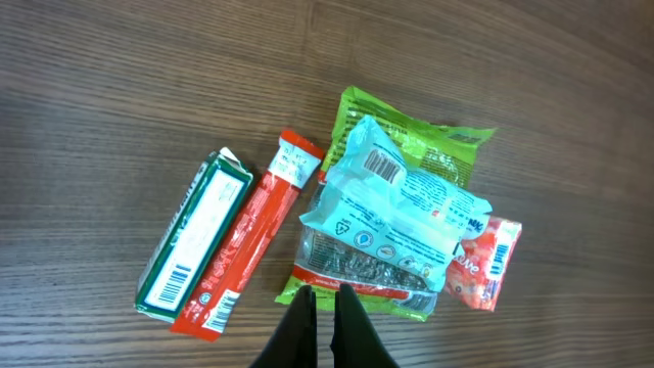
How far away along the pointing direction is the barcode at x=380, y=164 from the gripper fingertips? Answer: Around 0.126 m.
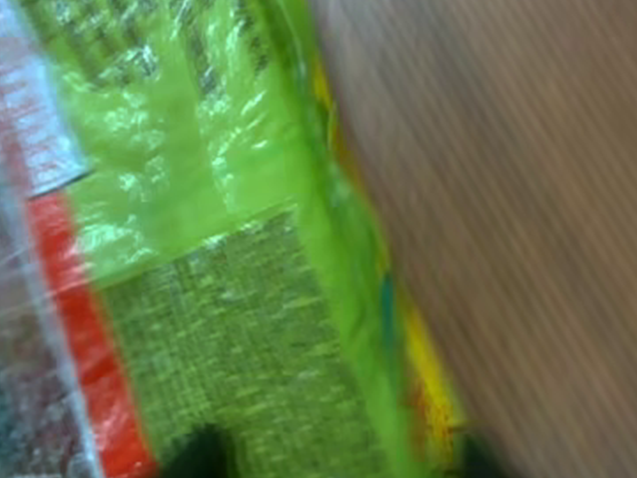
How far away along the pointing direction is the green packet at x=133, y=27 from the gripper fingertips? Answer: Around 0.030 m.
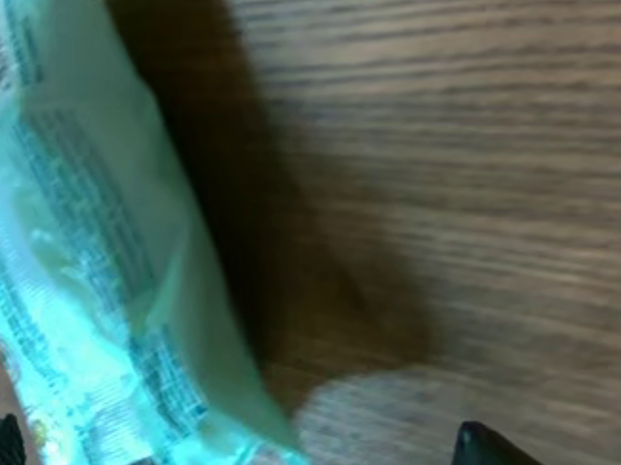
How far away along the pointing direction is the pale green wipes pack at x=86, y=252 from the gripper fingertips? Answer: Around 0.027 m.
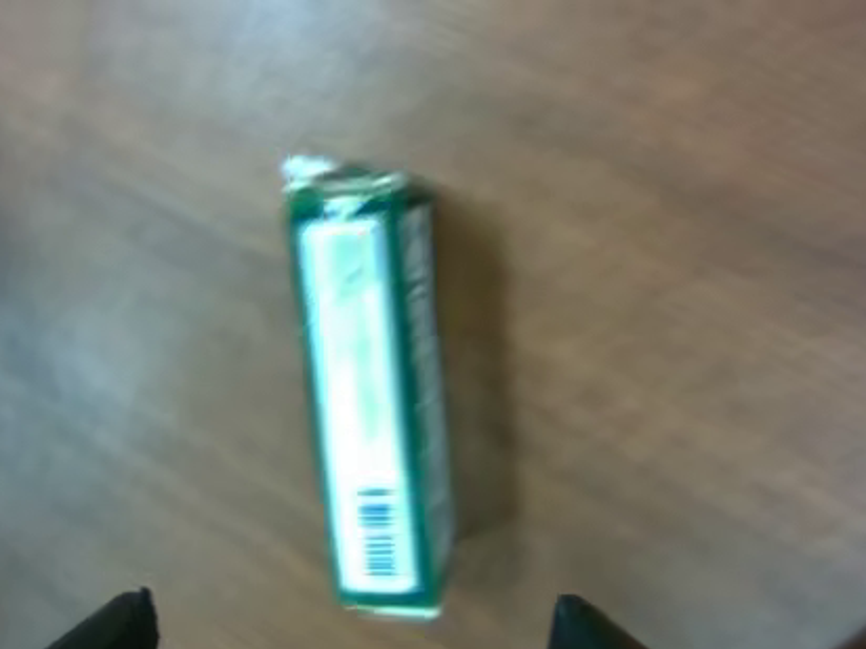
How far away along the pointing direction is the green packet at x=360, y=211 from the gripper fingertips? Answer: Around 0.067 m.
